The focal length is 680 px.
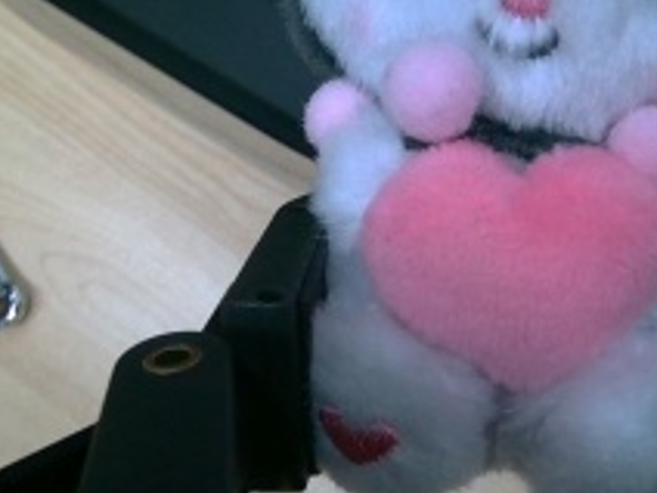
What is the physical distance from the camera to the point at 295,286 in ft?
0.250

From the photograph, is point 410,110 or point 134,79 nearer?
point 410,110

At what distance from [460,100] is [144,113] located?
0.245 meters

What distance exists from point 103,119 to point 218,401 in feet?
0.810

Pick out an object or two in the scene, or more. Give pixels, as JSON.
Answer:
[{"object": "pink heart", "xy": [537, 175]}]

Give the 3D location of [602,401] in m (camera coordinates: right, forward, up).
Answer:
(0.027, 0.063, -0.015)

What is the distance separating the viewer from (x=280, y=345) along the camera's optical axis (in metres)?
0.074

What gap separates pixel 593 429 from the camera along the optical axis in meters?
0.063

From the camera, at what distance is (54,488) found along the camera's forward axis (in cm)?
7.0

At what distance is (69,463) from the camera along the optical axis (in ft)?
0.232

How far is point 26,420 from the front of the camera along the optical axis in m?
0.294

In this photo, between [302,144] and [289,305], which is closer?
[289,305]

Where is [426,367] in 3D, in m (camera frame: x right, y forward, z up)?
(0.010, 0.069, -0.012)

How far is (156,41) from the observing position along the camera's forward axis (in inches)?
11.13

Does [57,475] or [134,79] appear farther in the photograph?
[134,79]

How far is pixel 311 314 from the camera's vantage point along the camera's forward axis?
8.0 centimetres

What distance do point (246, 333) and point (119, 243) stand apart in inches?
8.79
